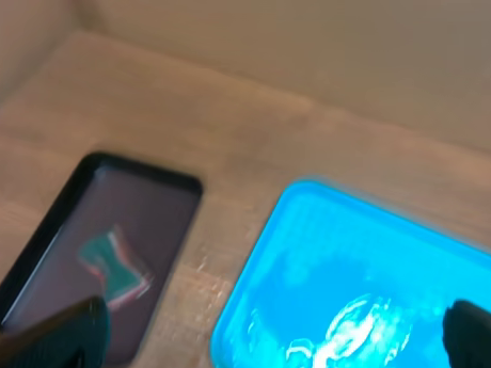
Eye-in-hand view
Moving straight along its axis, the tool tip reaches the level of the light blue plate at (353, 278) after 0.32 m.
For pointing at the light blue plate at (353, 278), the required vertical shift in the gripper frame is down.
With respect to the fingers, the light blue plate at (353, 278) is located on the right.
